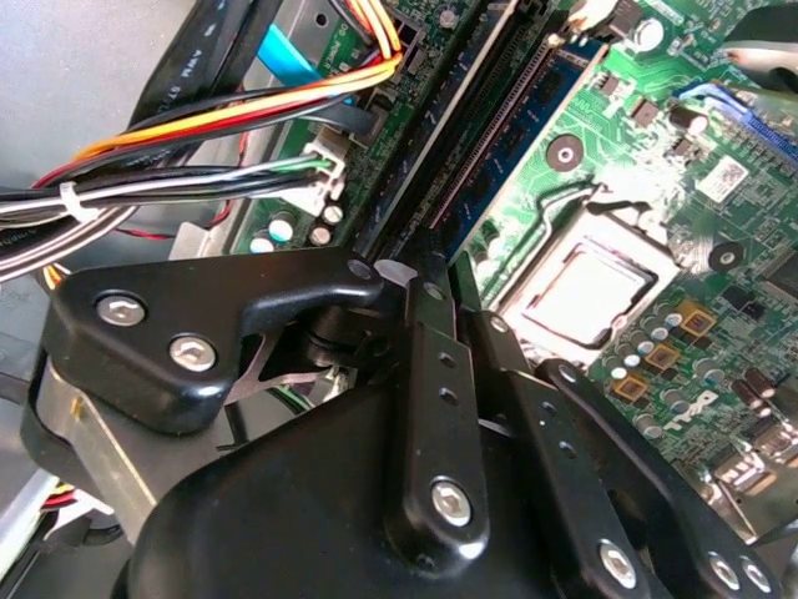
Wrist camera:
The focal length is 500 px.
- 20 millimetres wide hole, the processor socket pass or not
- no
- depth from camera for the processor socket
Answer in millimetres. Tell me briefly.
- Approximately 174 millimetres.
